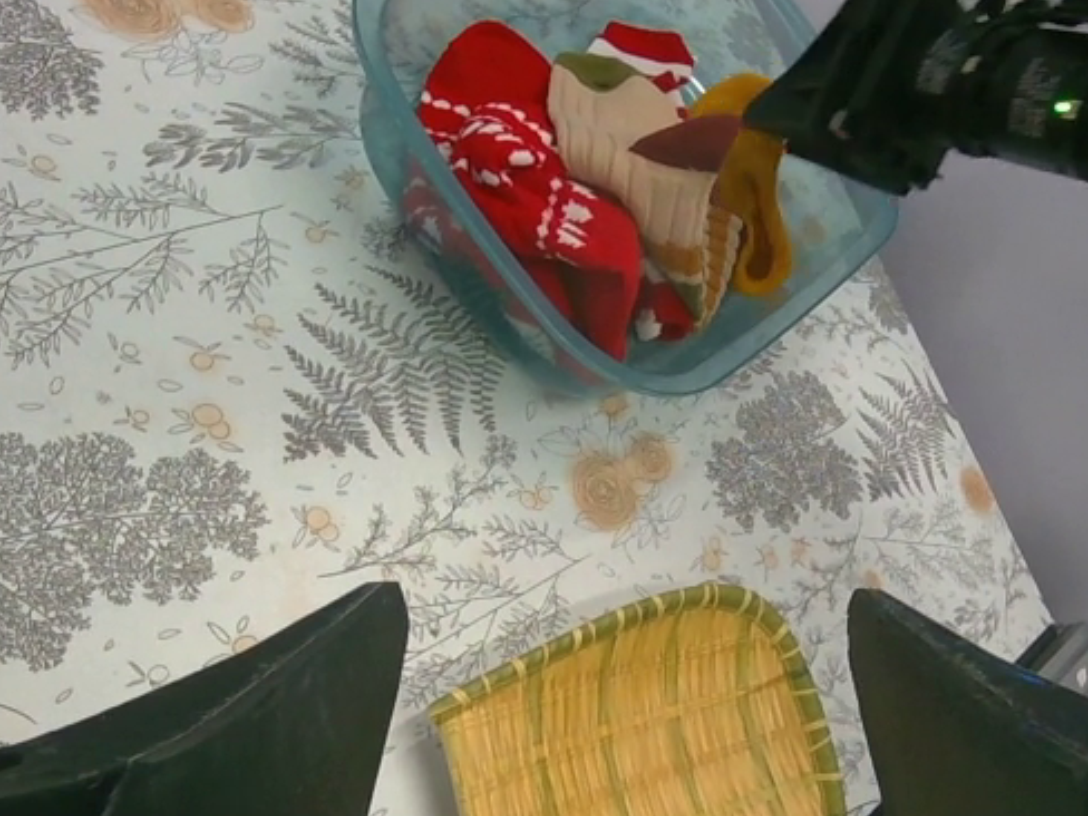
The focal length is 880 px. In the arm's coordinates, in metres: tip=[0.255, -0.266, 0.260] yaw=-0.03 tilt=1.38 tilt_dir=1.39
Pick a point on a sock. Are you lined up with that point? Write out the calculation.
Sock: pixel (482, 112)
Where the gripper would land if lowered straight down: (236, 772)
Gap right in the image ~ 0.040 m
Gap up in the image ~ 0.313 m
Image right, in the arm's axes = (cos(yaw), sin(yaw)) = (cos(-0.03), sin(-0.03)) = (1.000, -0.030)
Image up, in the arm's axes = (-sin(yaw), cos(yaw)) = (0.030, 1.000)
Move = gap right * image right + gap up * image up = 0.040 * (1.000, -0.030) + 0.313 * (0.030, 1.000) = (0.049, 0.312) m
New position = tip + move = (0.255, -0.266) + (0.049, 0.312) = (0.304, 0.046) m
Distance to move = sqrt(0.049**2 + 0.312**2) = 0.316 m
Lined up (within 0.02 m)? 0.316 >= 0.02, so no
